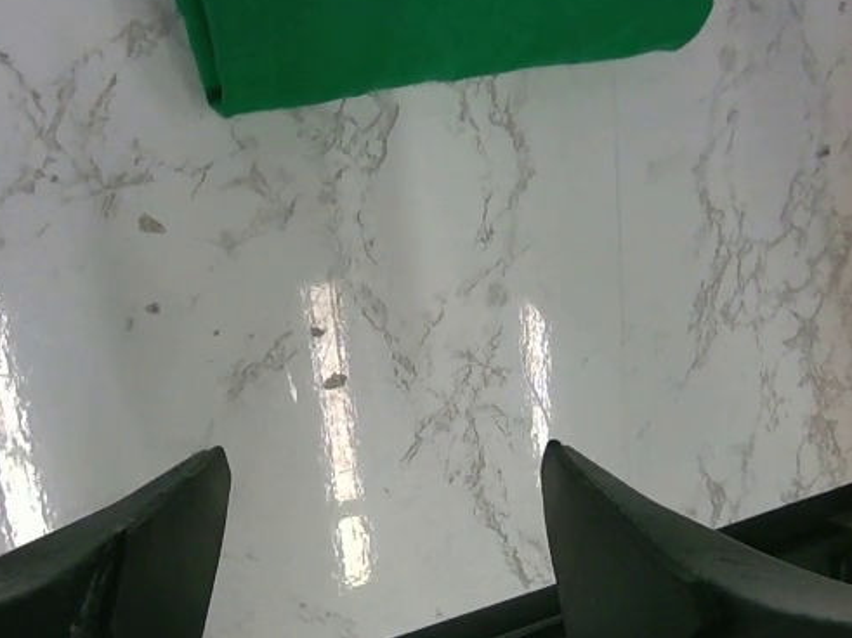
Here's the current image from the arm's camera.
<question>For the green t-shirt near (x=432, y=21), what's the left/right correction for the gripper, in mm? Tell me briefly.</question>
<answer>20 millimeters right or so.</answer>
<question>Still short of the green t-shirt after the jaws advance 500 millimeters straight ahead?</question>
<answer>nope</answer>
